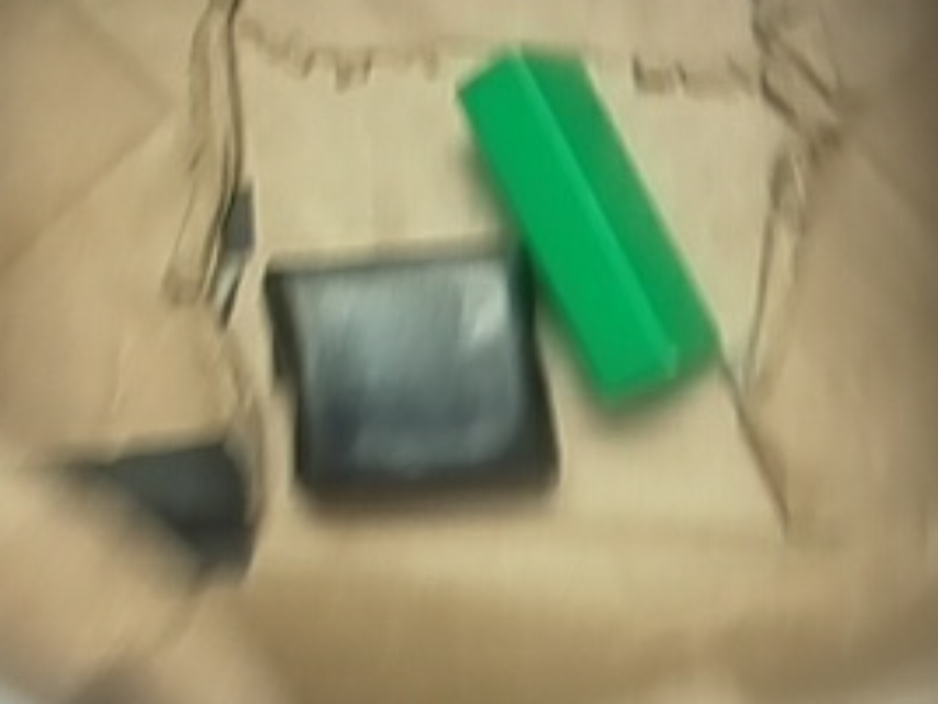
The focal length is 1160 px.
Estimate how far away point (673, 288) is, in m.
0.202
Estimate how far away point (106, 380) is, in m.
0.219
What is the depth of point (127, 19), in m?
0.228
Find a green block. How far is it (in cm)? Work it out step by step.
Position in the image: (621, 288)
Edge pixels: (504, 56), (668, 385)
Apparent size = √((668 - 504)² + (385 - 56)²) = 368 px
Actual size ≈ 6.3 cm
Distance = focal length × actual size / apparent size = 1160 × 6.3 / 368 = 19.9 cm
